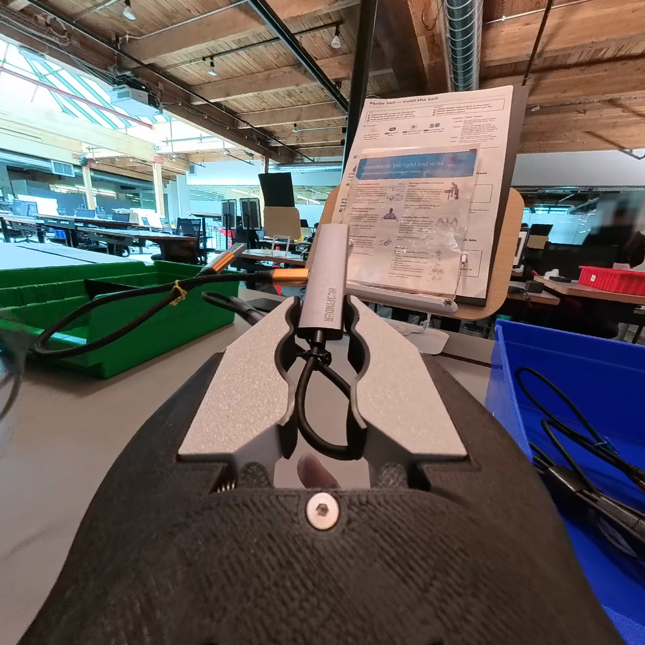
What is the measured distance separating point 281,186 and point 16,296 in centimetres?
184.8

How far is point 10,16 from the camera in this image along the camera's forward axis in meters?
3.23

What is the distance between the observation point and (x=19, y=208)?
452.1cm

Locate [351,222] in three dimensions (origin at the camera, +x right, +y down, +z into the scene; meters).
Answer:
(0.055, -0.191, 0.520)

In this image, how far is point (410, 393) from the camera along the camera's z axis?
78 mm

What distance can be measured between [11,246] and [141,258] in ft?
10.96

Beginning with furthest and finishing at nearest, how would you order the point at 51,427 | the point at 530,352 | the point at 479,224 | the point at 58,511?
1. the point at 479,224
2. the point at 530,352
3. the point at 51,427
4. the point at 58,511

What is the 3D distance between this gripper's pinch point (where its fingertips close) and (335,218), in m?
0.43

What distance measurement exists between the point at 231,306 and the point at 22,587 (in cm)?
17.4

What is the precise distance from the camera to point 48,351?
207 millimetres

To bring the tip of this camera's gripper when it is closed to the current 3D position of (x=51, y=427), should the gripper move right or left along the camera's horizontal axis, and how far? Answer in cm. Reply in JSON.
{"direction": "left", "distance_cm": 23.9}

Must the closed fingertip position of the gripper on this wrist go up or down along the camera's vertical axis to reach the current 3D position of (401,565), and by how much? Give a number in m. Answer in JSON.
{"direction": "down", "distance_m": 0.053}

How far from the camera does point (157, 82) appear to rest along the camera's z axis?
473.7cm

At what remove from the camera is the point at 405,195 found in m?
0.50

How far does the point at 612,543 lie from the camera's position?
0.18 meters

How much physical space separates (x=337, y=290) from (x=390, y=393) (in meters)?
0.07

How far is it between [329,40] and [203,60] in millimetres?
2163

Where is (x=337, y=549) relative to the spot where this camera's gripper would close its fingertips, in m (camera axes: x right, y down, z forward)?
(0.002, 0.052, -0.108)

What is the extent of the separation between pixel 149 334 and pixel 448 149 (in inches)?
22.75

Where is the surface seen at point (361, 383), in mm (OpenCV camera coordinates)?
(12, 18, 82)

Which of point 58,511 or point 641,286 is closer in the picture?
point 58,511

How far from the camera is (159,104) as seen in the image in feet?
14.12

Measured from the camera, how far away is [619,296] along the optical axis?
48.98 inches

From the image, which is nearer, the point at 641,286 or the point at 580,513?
the point at 580,513

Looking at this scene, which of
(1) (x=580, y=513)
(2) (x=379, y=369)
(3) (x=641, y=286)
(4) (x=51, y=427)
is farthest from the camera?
(3) (x=641, y=286)

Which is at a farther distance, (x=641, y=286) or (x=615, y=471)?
(x=641, y=286)

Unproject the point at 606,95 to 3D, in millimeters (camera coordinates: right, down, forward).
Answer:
(3874, -3092, 3687)
